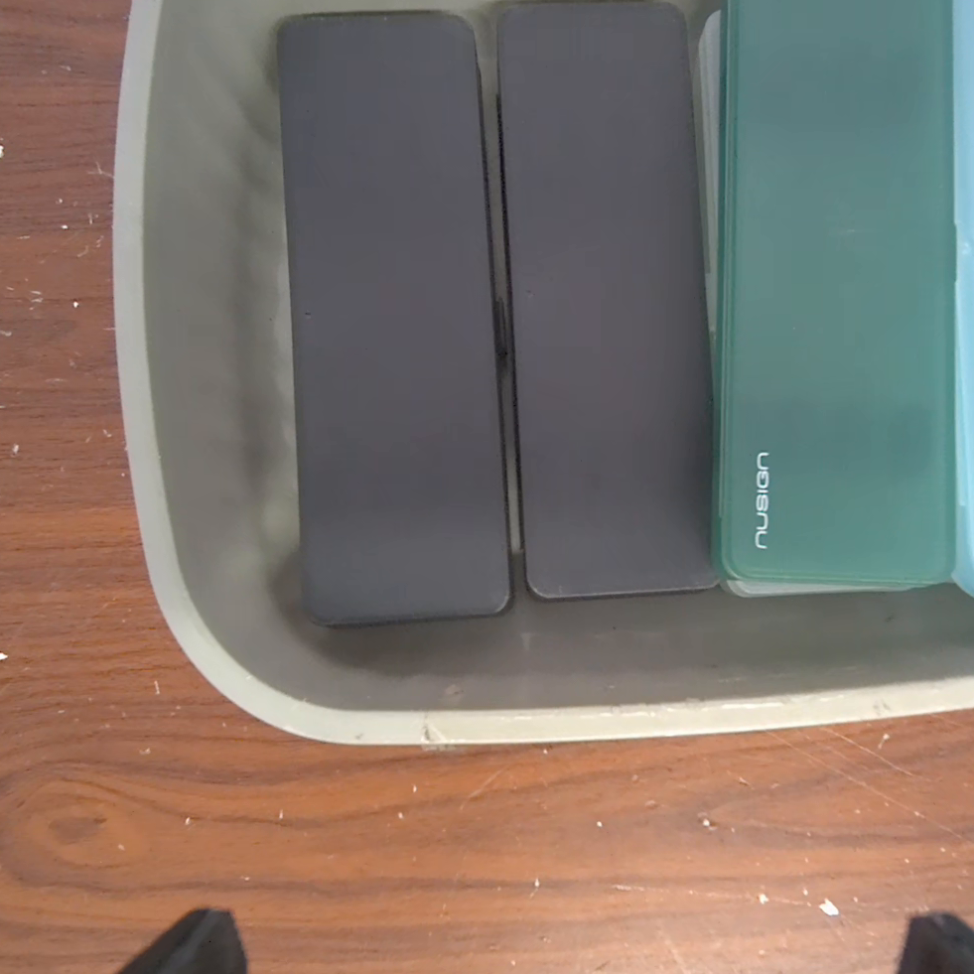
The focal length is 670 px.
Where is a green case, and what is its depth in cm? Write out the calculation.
Pixel: (837, 40)
Edge pixels: (721, 253), (954, 253)
Span in the image = 954 − 721 = 233 px
True span ≈ 7.6 cm
Distance = focal length × true span / span in the image = 670 × 7.6 / 233 = 21.9 cm
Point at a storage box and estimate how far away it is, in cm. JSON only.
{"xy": [691, 635], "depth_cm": 24.6}
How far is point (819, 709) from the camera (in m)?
0.193
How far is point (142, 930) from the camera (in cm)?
23.8
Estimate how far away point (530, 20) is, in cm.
23.4
